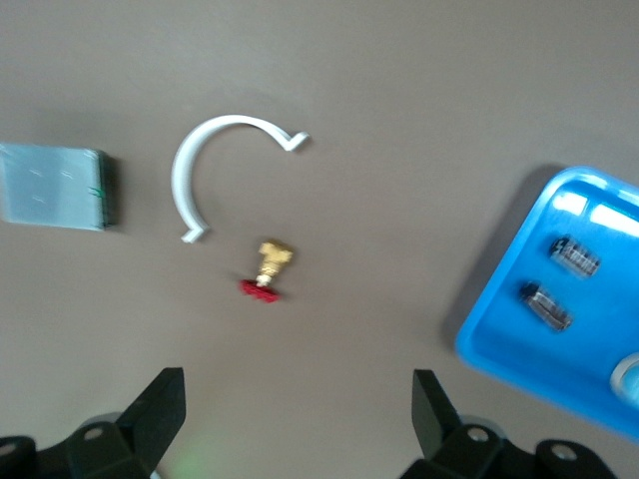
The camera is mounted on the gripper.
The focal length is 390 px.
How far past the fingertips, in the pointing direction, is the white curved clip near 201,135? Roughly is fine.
0.31 m.
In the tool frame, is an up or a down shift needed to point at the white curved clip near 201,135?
Up.
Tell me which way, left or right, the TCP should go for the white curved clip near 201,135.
Left.
